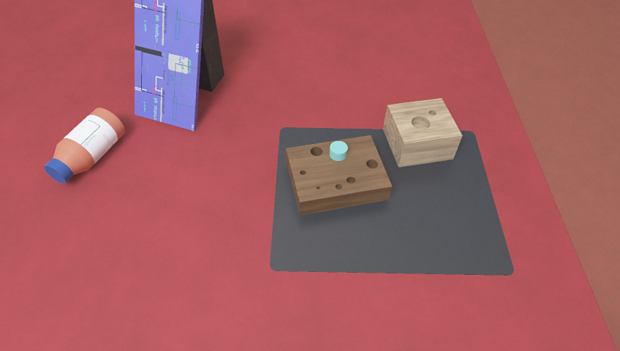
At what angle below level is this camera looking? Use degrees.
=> 51 deg
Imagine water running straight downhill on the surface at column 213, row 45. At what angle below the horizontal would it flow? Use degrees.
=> 90 deg
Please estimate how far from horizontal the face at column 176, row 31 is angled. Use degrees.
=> 63 deg
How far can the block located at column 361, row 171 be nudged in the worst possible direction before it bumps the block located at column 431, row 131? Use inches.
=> 1 inch
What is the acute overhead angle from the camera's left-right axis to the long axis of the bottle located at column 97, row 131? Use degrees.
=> 65 deg
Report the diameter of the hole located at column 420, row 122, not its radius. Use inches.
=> 1 inch
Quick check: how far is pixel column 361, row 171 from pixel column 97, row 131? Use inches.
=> 13 inches
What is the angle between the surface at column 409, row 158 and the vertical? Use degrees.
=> 0 deg
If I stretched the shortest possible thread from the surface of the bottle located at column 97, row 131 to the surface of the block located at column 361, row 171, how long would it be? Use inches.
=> 9 inches
